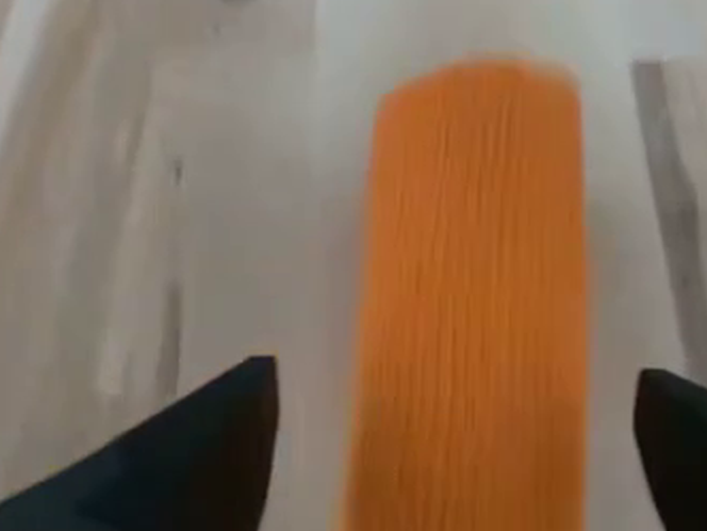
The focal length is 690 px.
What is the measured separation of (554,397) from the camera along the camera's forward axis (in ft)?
0.36

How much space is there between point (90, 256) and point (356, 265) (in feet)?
0.21

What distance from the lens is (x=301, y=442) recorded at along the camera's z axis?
0.15 meters

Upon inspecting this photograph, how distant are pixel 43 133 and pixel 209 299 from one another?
0.07m

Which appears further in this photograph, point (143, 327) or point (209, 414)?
point (143, 327)

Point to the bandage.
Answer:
(478, 320)

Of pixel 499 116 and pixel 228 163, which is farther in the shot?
pixel 228 163

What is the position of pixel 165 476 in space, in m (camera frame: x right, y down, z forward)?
(-0.018, 0.021, 0.068)

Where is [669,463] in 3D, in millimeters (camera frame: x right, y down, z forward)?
(43, 27, 92)

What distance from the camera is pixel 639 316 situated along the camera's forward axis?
16.0 centimetres

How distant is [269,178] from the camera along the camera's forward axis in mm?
178

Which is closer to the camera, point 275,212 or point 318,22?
point 275,212

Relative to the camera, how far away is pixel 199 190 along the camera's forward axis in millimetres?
176

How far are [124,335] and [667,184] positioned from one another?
14.0 centimetres

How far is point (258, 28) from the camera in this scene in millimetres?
199

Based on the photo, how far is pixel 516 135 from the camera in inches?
5.02

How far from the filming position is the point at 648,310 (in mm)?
160
